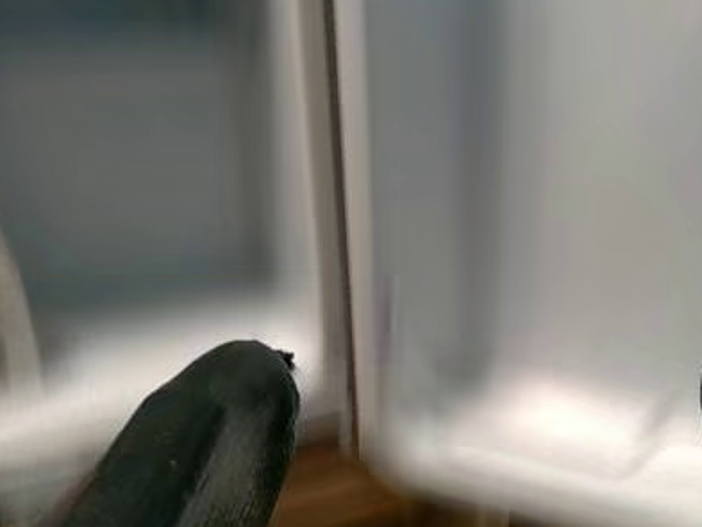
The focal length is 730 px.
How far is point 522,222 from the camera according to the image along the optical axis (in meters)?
0.32

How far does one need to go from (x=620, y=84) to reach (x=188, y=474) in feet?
0.84

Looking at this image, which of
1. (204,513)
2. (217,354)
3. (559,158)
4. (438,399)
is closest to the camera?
(204,513)

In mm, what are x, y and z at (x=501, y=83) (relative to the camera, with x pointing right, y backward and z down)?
(63, -304, -76)

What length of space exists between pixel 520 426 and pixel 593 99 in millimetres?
163

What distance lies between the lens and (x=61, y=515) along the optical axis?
0.07 metres

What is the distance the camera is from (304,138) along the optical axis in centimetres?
35.3

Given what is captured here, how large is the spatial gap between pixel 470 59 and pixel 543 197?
6.6 centimetres

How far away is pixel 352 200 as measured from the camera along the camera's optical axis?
31.0 centimetres

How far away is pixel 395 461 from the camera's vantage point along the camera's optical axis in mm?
346

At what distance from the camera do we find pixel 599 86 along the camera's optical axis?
28.2 cm

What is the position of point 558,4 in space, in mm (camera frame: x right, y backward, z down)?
(81, -280, -101)

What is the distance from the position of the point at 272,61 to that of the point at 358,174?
0.14 m

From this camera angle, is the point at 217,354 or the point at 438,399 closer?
the point at 217,354

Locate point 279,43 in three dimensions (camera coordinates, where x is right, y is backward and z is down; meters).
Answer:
(-0.038, -0.413, -0.120)

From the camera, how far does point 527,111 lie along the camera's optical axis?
0.30 meters

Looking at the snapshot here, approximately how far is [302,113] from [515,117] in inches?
4.00

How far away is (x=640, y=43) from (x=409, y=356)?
0.577 ft

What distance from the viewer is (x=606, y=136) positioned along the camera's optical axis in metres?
0.29

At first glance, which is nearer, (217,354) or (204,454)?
(204,454)

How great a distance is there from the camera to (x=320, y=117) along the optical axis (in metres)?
0.34

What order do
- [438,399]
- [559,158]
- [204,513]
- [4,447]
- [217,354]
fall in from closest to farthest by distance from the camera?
[204,513]
[217,354]
[559,158]
[438,399]
[4,447]
